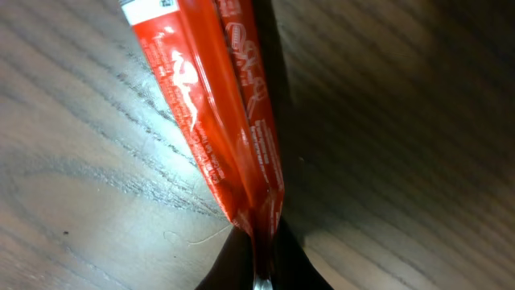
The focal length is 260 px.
| measured fingertip distance to the red packet | 7.1 centimetres |
